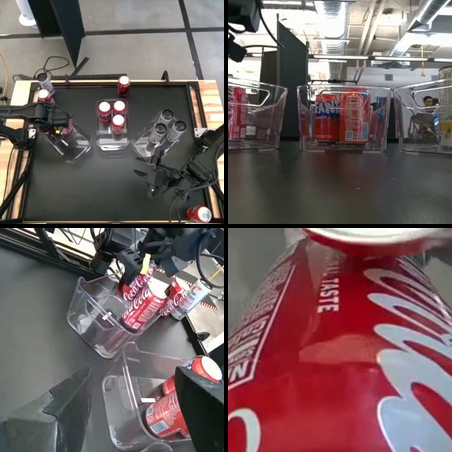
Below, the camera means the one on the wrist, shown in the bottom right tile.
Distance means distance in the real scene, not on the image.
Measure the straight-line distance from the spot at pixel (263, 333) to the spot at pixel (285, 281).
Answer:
1.2 inches
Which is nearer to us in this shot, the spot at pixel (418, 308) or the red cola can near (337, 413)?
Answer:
the red cola can near (337, 413)
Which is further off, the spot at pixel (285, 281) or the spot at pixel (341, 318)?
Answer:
the spot at pixel (285, 281)
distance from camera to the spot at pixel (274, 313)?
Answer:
3.2 inches
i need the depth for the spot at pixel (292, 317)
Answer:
3.0 inches
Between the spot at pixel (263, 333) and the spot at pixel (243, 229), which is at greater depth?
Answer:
the spot at pixel (243, 229)
